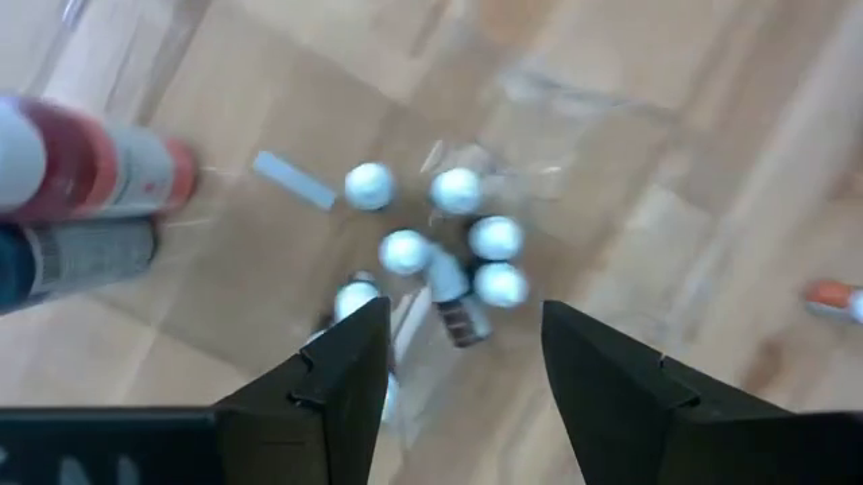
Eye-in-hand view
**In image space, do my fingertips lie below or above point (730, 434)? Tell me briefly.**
The fingertips appear above point (730, 434) in the image.

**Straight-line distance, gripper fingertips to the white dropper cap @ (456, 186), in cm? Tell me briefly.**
My estimate: 10 centimetres.

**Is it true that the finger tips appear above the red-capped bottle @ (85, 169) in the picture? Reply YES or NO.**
NO.

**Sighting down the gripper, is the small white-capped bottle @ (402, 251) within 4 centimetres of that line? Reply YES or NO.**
YES.

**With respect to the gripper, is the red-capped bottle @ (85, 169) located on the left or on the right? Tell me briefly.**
Looks like left.

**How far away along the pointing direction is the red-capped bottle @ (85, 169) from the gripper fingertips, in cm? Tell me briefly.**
3 centimetres or so.

